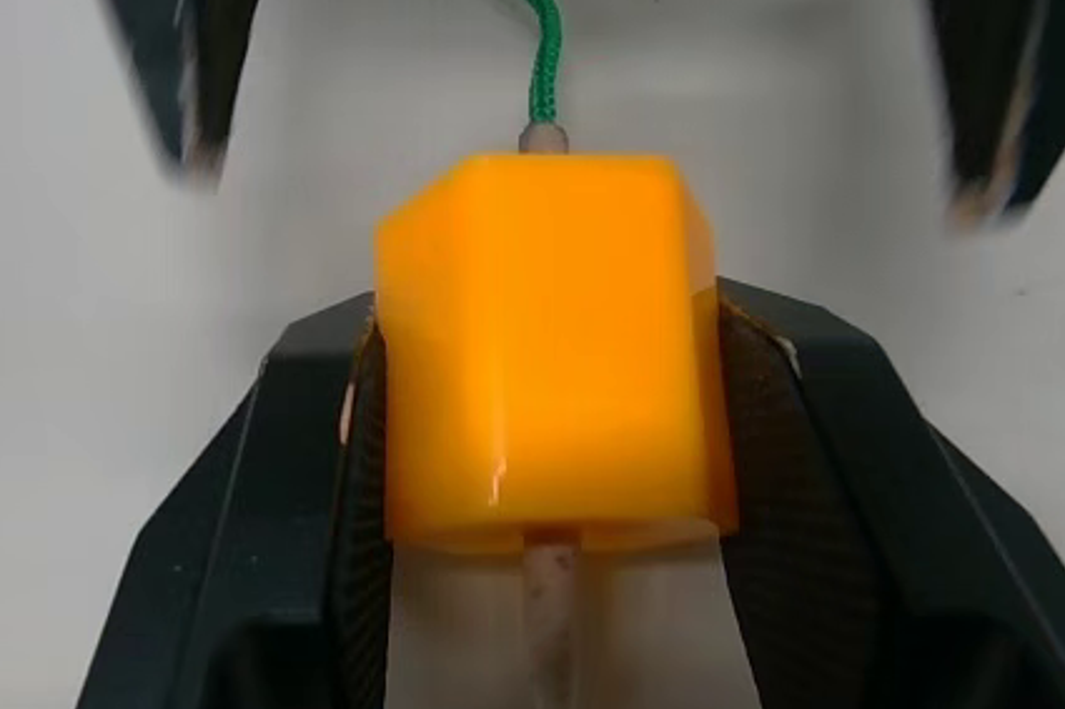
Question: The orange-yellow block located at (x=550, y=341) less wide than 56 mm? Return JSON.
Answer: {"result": true}

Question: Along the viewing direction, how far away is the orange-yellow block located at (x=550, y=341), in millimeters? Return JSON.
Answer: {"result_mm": 76}

